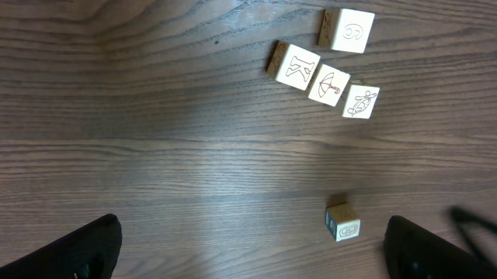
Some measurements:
claw tip to the pale block at (292,67) distance - 14.4 cm
